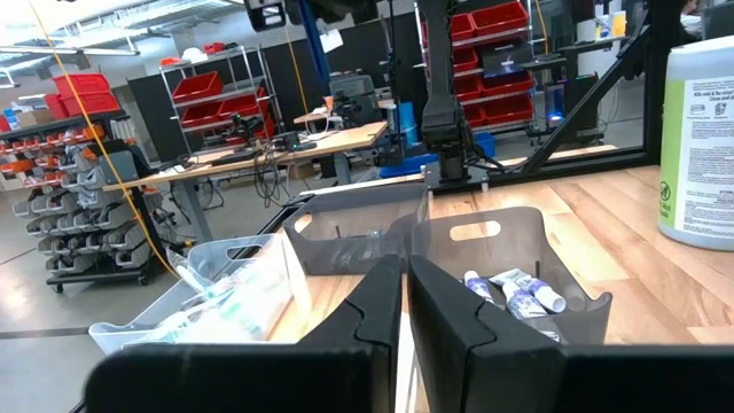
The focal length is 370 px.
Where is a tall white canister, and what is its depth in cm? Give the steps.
Position in the image: (696, 166)
Edge pixels: (696, 44), (696, 244)
Apparent size = 244 - 44 = 200 px
Real size ≈ 21.1 cm
Distance from the camera = focal length × real size / apparent size = 370 × 21.1 / 200 = 39.0 cm
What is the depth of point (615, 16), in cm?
331.5
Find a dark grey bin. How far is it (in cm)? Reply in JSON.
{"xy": [506, 251], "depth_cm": 43.2}
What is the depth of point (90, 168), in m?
2.43
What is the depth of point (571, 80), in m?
3.50
